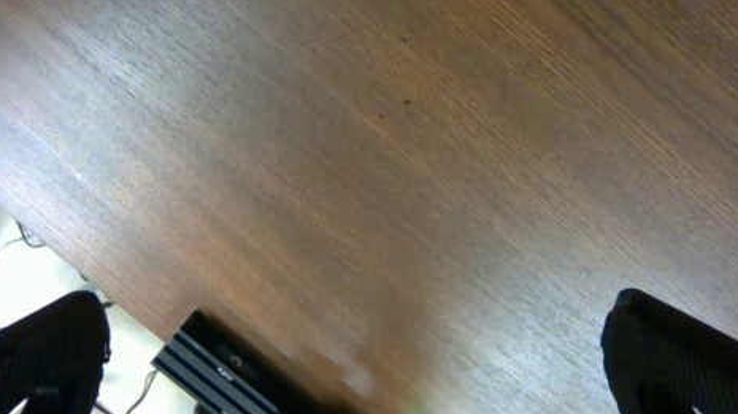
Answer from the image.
- With 48 cm more along my pointing direction, would I still be short of the black bar at pixel x=229, y=367? True or false?
- false
- Estimate the left/right move needed to align the gripper with the black bar at pixel x=229, y=367. [centimeters]
- 10.1 cm left
